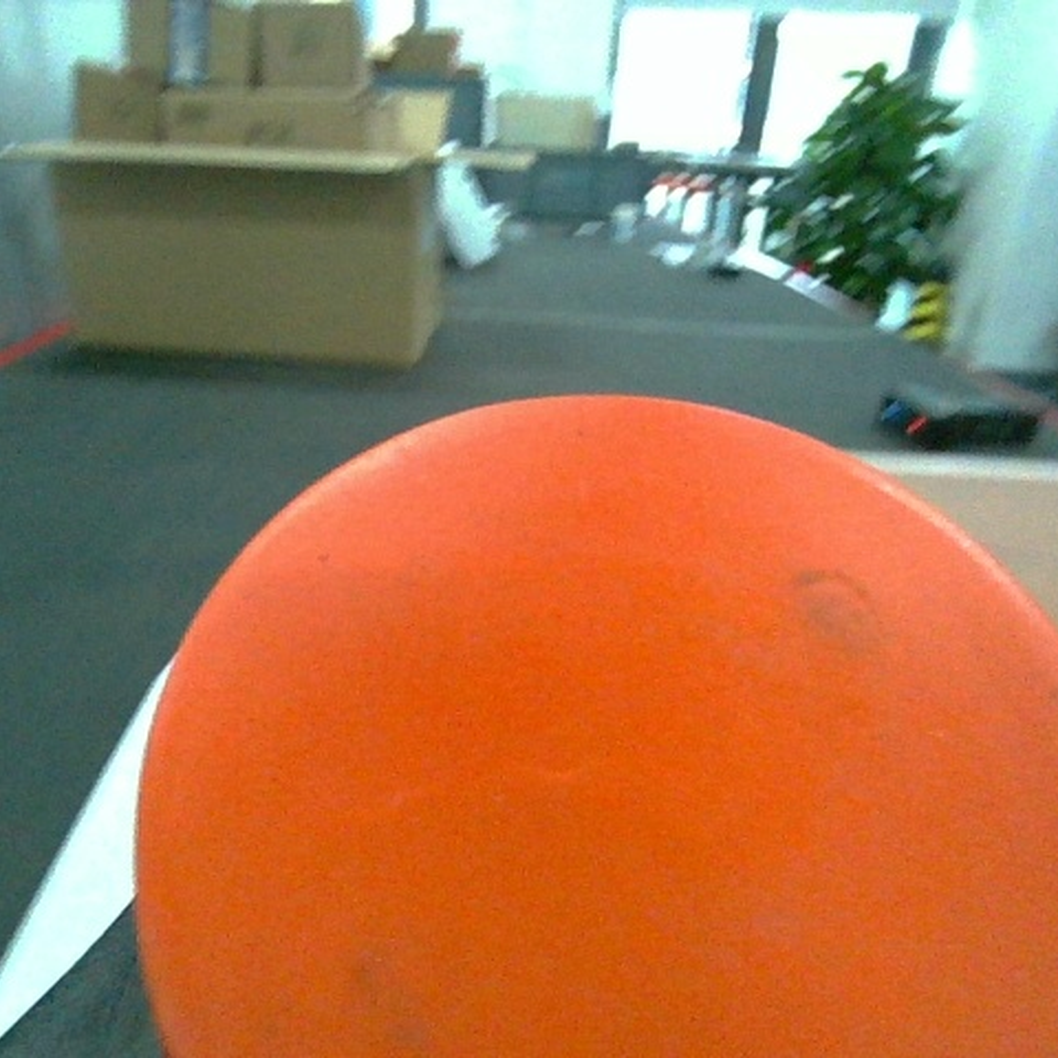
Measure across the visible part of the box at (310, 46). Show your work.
Physical size ~ 12.2 cm
Endpoints: (261, 46), (362, 46)
Apparent size = 362 - 261 = 101 px
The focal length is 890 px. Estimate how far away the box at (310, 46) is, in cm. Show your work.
Depth = focal length * physical size / apparent size = 890 * 12.2 / 101 = 107.5 cm
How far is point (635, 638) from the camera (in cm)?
6.3
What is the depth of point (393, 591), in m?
0.067
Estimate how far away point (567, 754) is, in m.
0.060
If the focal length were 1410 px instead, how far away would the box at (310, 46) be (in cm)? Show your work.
Depth = focal length * physical size / apparent size = 1410 * 12.2 / 101 = 170.3 cm
